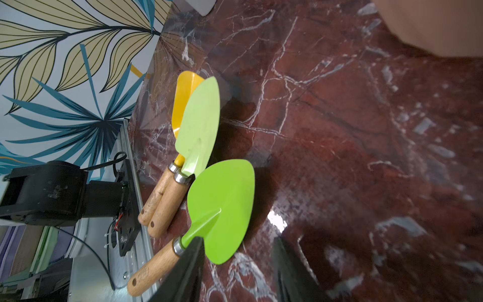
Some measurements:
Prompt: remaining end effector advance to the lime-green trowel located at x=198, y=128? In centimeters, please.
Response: 11.0

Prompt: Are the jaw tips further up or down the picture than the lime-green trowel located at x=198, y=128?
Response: down

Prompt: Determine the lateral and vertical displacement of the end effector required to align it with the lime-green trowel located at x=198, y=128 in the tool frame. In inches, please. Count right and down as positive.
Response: (-1.7, -1.0)

